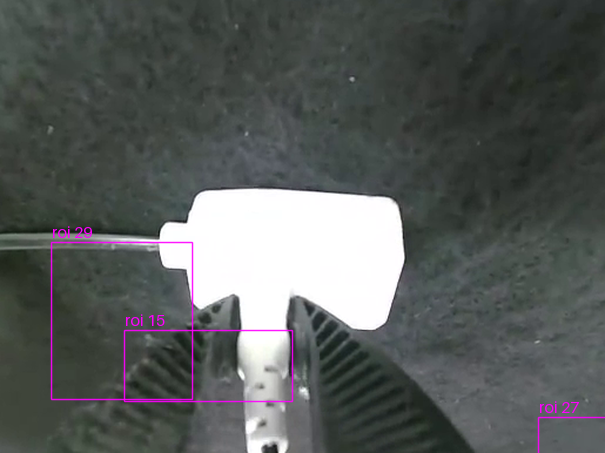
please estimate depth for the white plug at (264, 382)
approximately 5 in

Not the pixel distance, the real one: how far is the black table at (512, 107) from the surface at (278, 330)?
approximately 3 in

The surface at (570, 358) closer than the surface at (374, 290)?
no

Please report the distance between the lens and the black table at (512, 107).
approximately 4 in

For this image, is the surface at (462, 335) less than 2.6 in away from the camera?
no

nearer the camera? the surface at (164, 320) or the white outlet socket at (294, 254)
the white outlet socket at (294, 254)

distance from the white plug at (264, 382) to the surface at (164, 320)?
approximately 2 in

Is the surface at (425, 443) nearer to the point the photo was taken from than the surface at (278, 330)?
yes

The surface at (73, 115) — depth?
approximately 4 in

